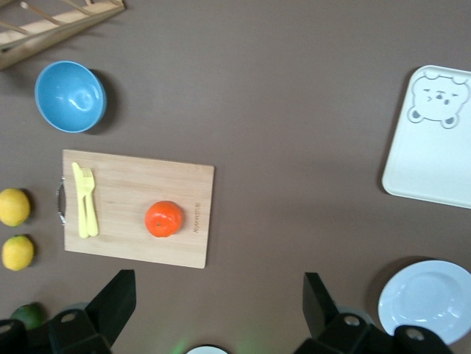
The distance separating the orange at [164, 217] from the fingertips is 0.438 m.
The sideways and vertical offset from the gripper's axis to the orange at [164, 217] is 0.140 m left and 0.051 m down.
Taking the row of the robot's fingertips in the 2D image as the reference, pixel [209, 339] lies below it.
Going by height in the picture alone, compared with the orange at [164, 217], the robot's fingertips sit lower.
